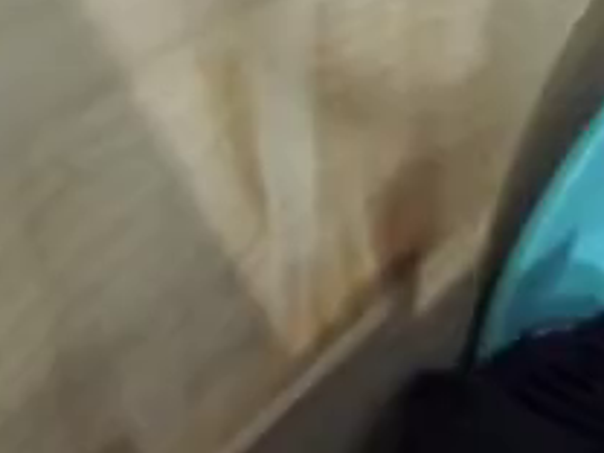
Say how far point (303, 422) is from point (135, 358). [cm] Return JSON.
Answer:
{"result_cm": 4}
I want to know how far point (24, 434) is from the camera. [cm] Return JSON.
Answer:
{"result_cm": 9}
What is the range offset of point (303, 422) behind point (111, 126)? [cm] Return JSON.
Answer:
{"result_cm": 5}
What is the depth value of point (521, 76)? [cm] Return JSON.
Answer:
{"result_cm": 16}
